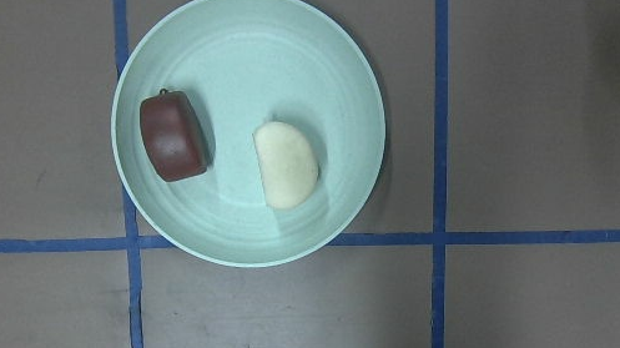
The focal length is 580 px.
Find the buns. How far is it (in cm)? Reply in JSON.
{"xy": [286, 165], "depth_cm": 40.7}
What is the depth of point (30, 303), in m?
0.47
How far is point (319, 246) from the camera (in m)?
0.43
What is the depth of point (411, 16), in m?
0.43
